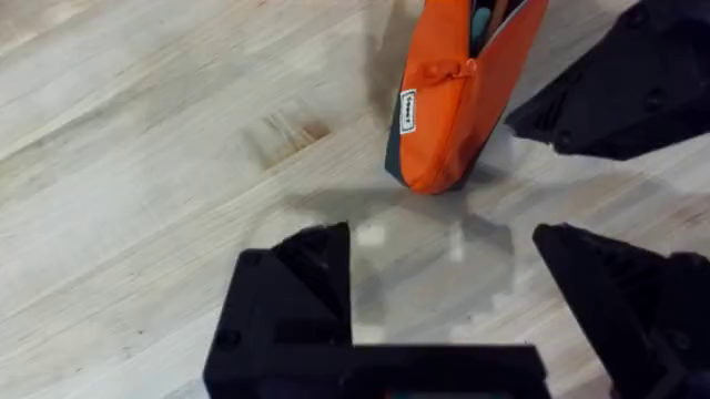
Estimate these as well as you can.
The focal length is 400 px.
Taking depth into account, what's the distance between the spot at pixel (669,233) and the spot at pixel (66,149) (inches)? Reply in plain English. The spot at pixel (66,149) lies at a distance from the spot at pixel (669,233) of about 22.9 in.
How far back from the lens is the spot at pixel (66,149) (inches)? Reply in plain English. In camera coordinates, the spot at pixel (66,149) has a depth of 15.4 in.
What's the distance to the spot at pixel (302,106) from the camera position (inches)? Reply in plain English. The spot at pixel (302,106) appears at a camera distance of 15.4 in.
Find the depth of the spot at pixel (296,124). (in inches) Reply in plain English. The estimated depth of the spot at pixel (296,124) from the camera is 15.4 in.
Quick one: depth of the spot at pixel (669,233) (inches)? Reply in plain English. The depth at the spot at pixel (669,233) is 15.1 in.
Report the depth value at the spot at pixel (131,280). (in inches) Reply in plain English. In camera coordinates, the spot at pixel (131,280) has a depth of 15.1 in.
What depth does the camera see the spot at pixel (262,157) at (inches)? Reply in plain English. The camera is separated from the spot at pixel (262,157) by 15.3 in.
